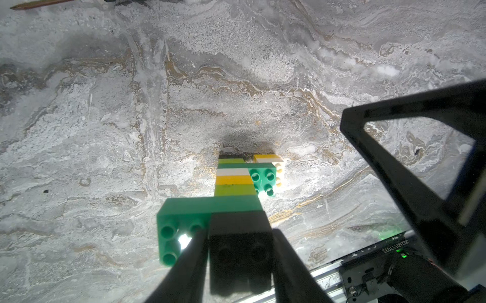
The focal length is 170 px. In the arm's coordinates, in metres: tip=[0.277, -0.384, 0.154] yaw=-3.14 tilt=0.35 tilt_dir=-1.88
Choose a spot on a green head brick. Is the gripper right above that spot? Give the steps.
Green head brick: at (184, 213)
Spot straight below the gripper: (228, 168)
Gap right in the picture ≈ -0.029 m
Gap up in the picture ≈ 0.016 m (measured in the arm's xy plane; from this camera angle, the point appears below the landing spot)
Picture right, in the arm's axes = (cos(yaw), sin(yaw)) = (cos(-3.14), sin(-3.14)) = (-1.000, -0.002)
Picture up, in the arm's axes = (-sin(yaw), cos(yaw)) = (0.002, -1.000)
Move = gap right * picture right + gap up * picture up = -0.029 * (-1.000, -0.002) + 0.016 * (0.002, -1.000) = (0.029, -0.016) m
Target = tip + move = (0.277, -0.384) + (0.029, -0.016) = (0.306, -0.400) m
Length of the move = sqrt(0.029^2 + (-0.016)^2) = 0.033 m
Lined up (within 0.02 m)? 0.033 >= 0.02, so no
